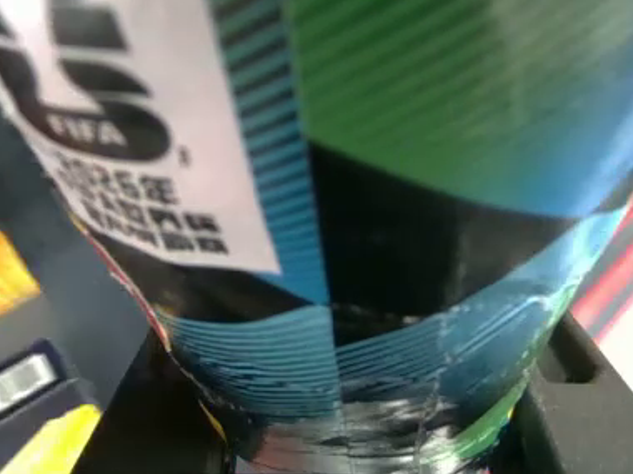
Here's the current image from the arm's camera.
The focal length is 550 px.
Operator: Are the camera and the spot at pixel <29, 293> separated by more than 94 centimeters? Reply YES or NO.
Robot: NO.
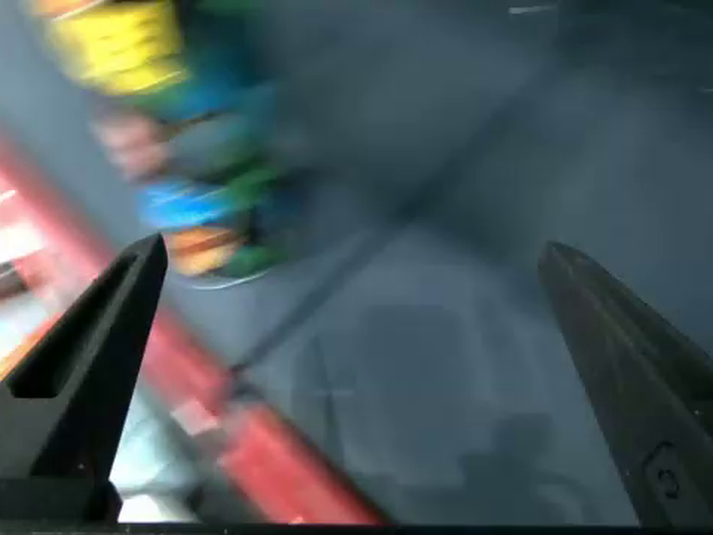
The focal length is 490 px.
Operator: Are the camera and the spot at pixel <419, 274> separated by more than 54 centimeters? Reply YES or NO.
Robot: NO.
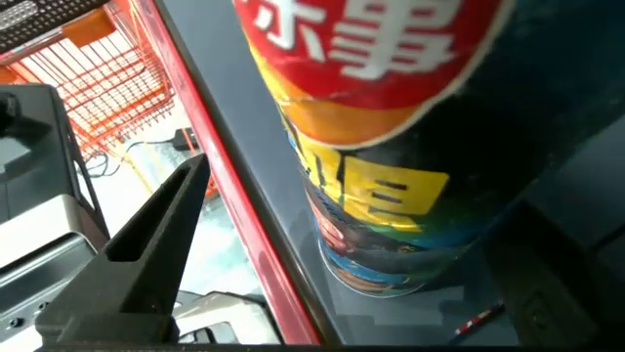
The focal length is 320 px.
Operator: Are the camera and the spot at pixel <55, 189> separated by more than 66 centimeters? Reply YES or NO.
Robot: NO.
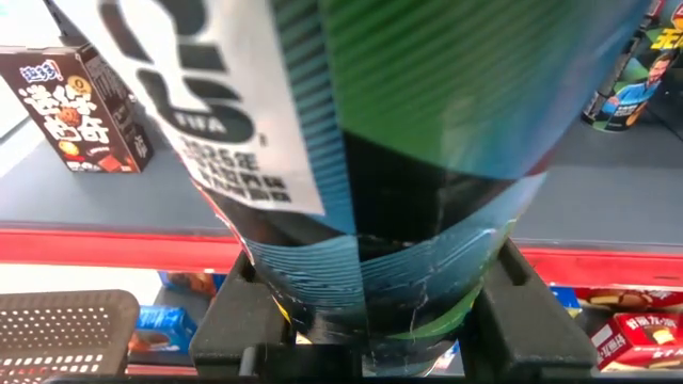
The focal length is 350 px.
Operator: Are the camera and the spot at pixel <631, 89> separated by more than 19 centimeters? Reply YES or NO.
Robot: YES.
